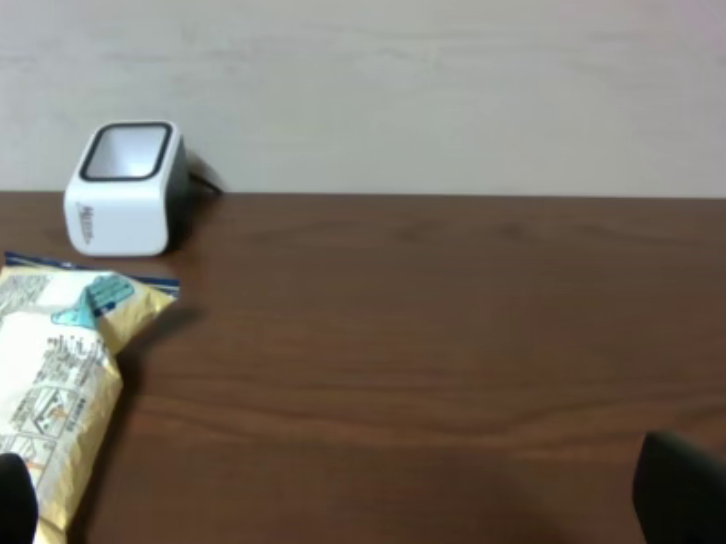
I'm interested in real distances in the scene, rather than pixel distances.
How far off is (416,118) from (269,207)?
16.7 centimetres

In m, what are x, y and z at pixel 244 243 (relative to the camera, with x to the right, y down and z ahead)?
(-0.106, -0.025, 0.519)

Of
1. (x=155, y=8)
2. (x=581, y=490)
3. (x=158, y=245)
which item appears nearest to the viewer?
(x=581, y=490)

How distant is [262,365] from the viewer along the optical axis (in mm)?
374

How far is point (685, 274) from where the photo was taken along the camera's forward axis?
47.4 cm

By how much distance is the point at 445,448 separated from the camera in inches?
12.42

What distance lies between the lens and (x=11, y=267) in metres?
0.383

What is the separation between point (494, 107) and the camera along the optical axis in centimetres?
56.4

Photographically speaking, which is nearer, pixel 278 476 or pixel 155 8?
pixel 278 476

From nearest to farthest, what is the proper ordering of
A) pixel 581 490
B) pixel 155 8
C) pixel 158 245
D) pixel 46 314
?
pixel 581 490, pixel 46 314, pixel 158 245, pixel 155 8

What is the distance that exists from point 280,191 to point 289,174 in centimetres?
2.1

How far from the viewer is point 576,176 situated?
59.5cm

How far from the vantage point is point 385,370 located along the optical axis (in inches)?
14.56

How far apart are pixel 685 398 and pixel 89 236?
0.450 meters

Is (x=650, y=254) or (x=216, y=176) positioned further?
(x=216, y=176)

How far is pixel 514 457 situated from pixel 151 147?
1.278 ft

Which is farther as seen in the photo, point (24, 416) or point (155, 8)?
point (155, 8)

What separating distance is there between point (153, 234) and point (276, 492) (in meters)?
0.275

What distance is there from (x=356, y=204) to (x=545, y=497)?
1.183 feet

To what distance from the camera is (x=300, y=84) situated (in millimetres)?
558

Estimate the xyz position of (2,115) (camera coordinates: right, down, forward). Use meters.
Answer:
(-0.374, -0.163, 0.585)

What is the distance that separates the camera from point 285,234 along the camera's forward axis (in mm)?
533

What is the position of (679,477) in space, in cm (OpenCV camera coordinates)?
(4.5, 2.9, 8.6)
